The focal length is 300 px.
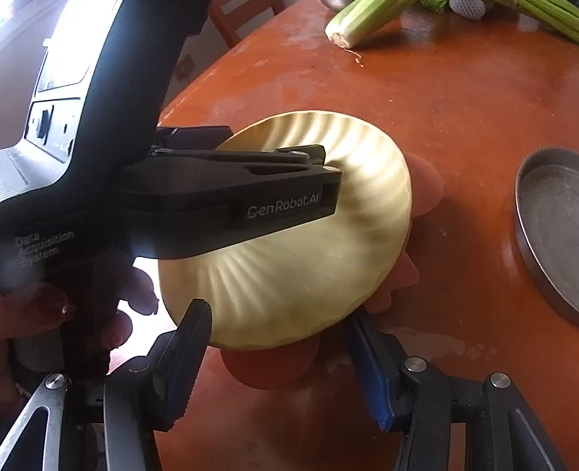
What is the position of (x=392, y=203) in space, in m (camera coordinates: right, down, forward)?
(0.046, -0.014, 0.127)

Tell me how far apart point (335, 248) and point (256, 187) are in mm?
65

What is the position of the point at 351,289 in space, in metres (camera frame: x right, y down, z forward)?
(0.025, 0.022, 0.118)

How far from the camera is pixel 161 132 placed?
6.27 inches

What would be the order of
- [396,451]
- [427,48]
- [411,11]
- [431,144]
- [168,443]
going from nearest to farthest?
1. [396,451]
2. [168,443]
3. [431,144]
4. [427,48]
5. [411,11]

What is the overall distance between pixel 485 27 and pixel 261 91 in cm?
37.6

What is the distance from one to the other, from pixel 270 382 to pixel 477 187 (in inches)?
7.08

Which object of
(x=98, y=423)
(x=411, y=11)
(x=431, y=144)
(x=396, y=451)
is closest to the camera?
(x=98, y=423)

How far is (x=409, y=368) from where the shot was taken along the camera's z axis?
2.90 inches

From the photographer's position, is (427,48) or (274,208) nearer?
(274,208)

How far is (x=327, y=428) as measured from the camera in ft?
0.42

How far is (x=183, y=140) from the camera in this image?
171mm

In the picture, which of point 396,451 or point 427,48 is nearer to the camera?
point 396,451

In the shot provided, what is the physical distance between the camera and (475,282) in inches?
5.80

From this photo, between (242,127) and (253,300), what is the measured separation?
183mm

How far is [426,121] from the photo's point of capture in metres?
0.22

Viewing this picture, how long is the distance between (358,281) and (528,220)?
140 mm

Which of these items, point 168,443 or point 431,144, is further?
point 431,144

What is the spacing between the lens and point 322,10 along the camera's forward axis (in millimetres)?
407

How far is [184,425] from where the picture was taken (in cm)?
14.0

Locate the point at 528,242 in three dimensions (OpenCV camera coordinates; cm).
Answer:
(13.5, 0.5, 12.8)

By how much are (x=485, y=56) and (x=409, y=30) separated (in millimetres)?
114

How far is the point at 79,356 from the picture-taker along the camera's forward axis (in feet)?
0.30
